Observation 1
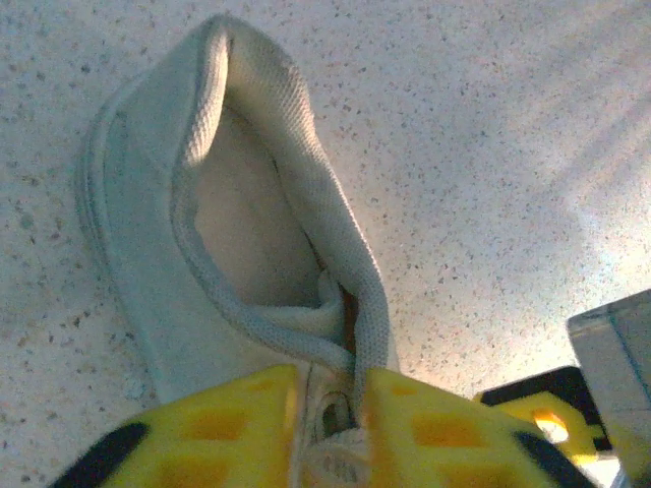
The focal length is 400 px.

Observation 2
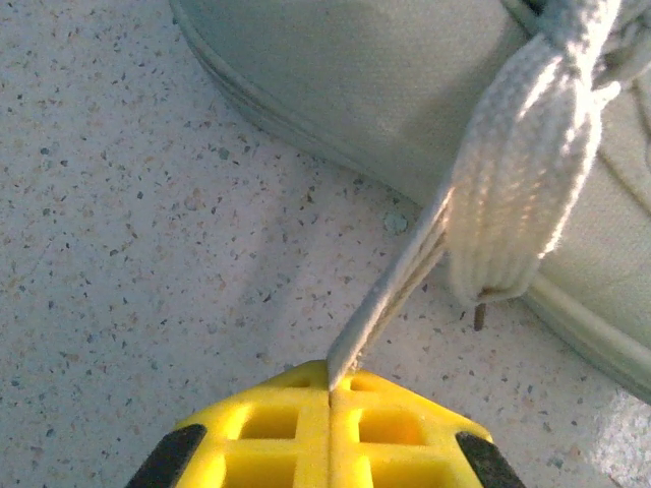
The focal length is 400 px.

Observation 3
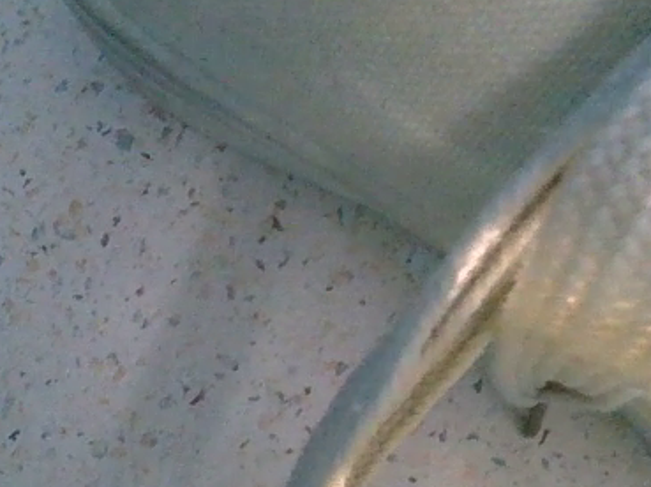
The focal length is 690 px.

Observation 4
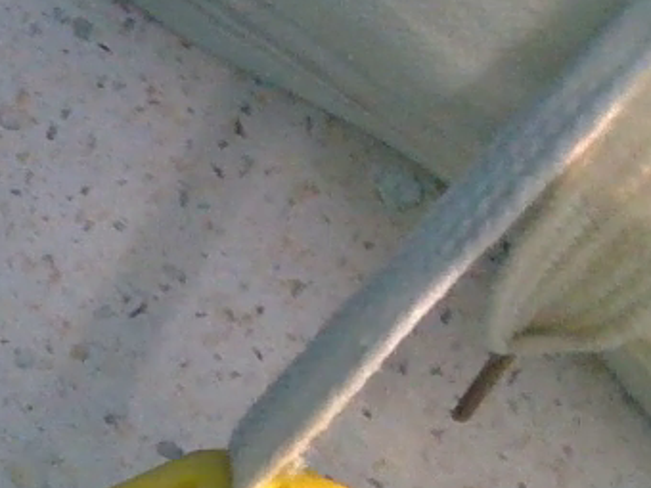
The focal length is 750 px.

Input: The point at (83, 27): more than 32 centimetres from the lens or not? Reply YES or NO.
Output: NO
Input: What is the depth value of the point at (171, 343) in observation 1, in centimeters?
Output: approximately 10.6 centimetres
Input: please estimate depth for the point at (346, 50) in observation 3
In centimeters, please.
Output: approximately 8.8 centimetres
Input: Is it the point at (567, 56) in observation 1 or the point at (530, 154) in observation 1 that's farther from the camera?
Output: the point at (567, 56) in observation 1
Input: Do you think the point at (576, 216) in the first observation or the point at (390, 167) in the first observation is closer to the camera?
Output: the point at (390, 167) in the first observation
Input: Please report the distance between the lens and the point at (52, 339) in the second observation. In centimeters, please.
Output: approximately 16.3 centimetres
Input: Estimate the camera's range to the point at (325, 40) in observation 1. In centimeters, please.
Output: approximately 21.2 centimetres
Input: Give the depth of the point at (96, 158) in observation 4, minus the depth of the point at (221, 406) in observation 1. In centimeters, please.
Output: 7.2 centimetres
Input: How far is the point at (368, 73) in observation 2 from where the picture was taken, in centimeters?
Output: approximately 7.8 centimetres
